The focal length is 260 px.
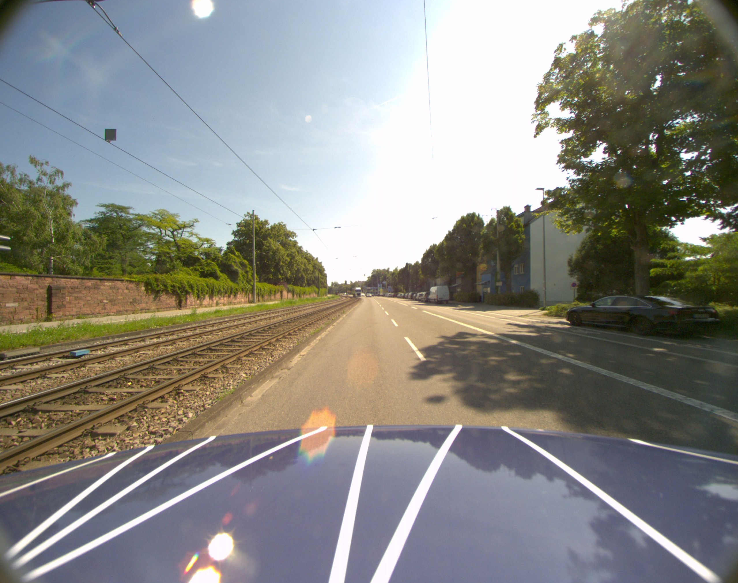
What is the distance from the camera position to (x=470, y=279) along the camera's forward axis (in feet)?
146

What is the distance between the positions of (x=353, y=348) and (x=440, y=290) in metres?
32.8

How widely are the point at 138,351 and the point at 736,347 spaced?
1813cm

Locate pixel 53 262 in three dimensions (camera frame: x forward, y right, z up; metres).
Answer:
(24.98, -29.79, 2.69)

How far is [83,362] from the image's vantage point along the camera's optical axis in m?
6.74

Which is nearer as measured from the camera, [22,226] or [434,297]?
[22,226]

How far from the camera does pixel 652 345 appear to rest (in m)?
8.14

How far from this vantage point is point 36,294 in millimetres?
11455

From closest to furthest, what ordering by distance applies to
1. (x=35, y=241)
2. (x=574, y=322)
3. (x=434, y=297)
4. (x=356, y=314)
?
(x=574, y=322), (x=356, y=314), (x=35, y=241), (x=434, y=297)

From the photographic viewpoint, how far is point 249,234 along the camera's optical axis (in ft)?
159

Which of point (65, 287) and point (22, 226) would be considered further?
point (22, 226)

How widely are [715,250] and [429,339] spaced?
55.5 feet

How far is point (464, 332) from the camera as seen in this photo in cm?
1032

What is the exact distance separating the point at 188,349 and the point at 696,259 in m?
23.0

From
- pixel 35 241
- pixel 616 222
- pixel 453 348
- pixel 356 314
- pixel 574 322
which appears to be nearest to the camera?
pixel 453 348

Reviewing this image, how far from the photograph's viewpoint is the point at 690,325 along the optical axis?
27.6ft

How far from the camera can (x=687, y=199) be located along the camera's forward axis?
11261 mm

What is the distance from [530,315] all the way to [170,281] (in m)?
25.4

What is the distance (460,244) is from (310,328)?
102 feet

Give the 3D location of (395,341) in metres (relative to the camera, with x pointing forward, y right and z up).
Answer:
(8.85, 0.89, -1.71)

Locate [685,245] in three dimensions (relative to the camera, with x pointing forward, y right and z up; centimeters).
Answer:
(1400, 1701, 242)

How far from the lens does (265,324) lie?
48.4 ft

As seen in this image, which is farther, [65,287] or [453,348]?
[65,287]
